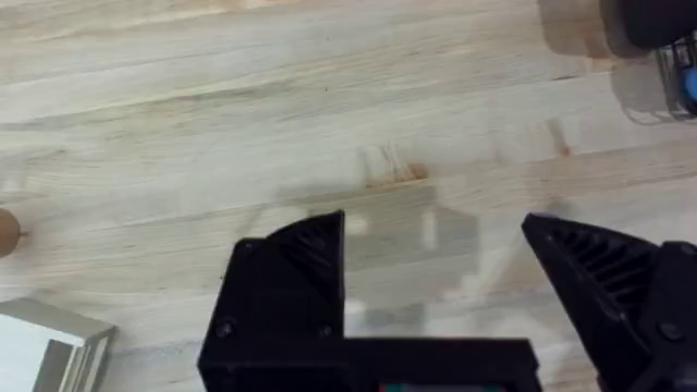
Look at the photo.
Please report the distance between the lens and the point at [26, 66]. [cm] 46.5
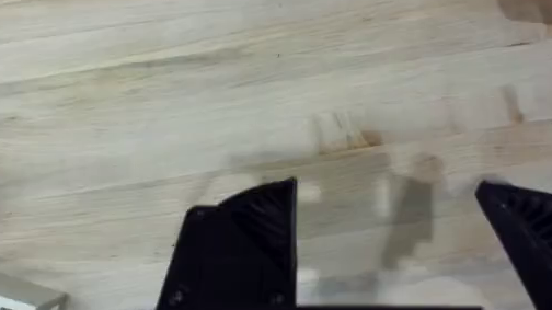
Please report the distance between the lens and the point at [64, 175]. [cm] 46.8
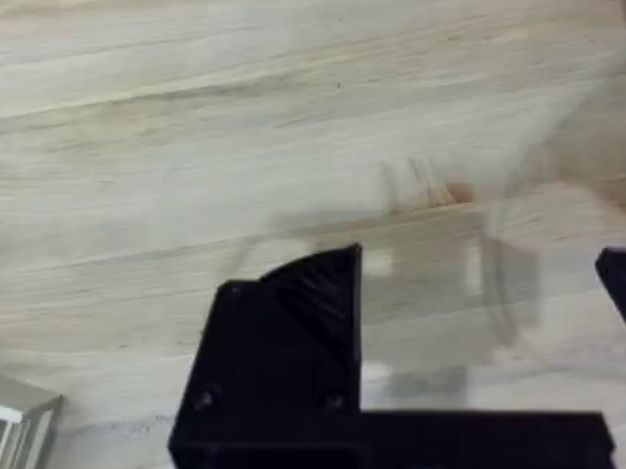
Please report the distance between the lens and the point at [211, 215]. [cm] 46.5
